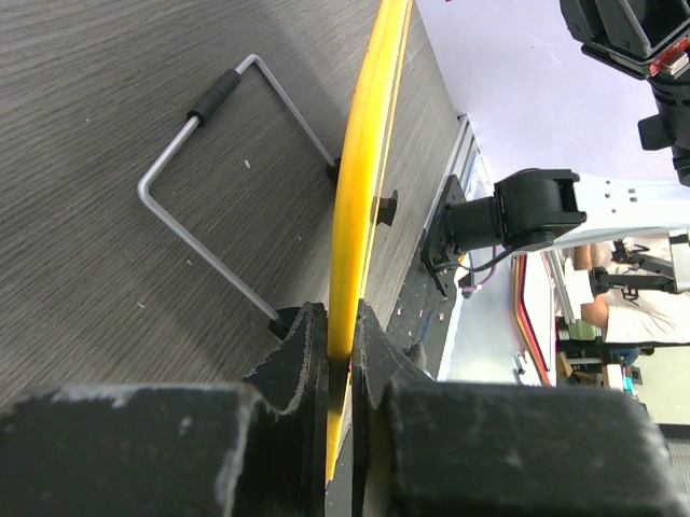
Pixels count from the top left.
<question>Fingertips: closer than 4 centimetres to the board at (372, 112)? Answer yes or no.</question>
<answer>No.</answer>
